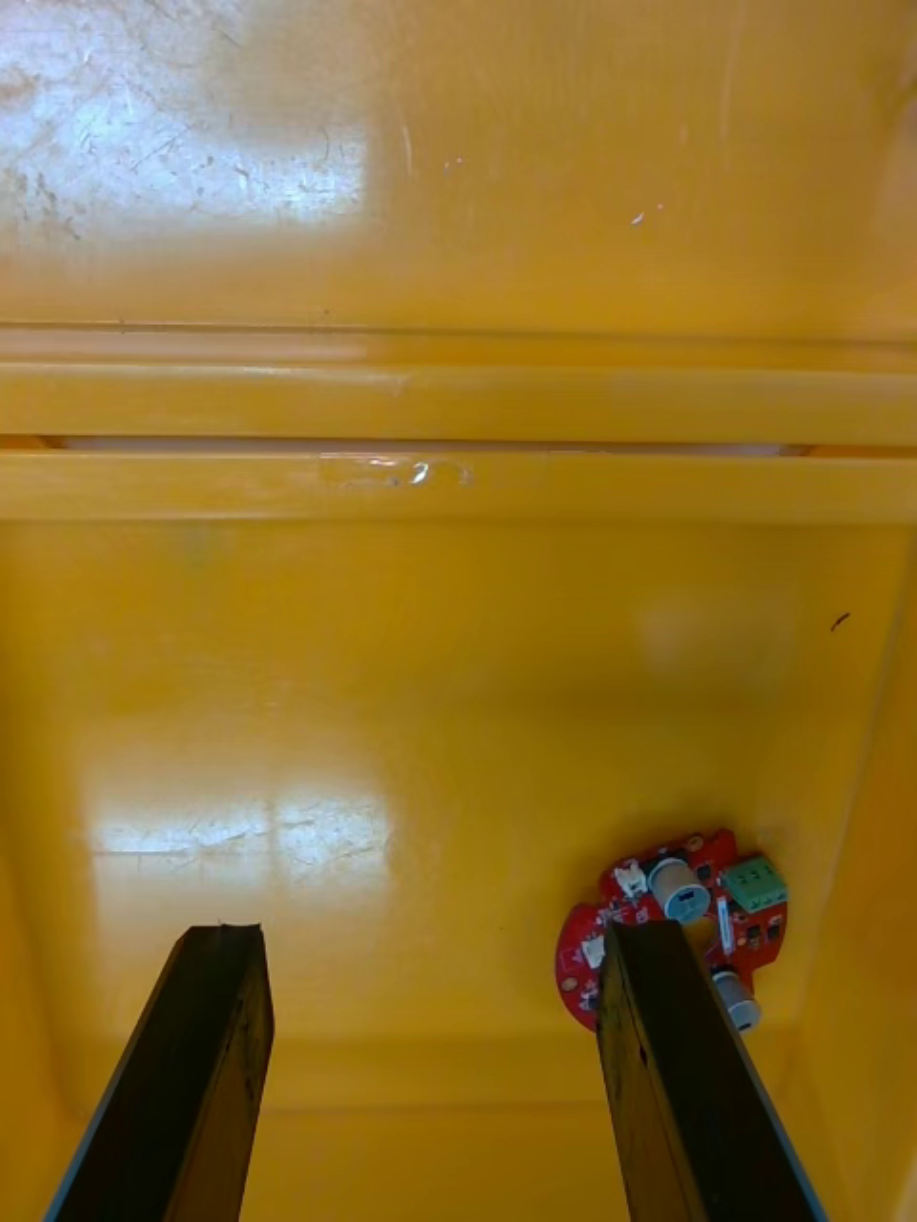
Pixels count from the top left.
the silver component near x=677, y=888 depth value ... 24.6 centimeters.
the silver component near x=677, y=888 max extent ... 2.2 centimeters.
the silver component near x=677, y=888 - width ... 1.5 centimeters.
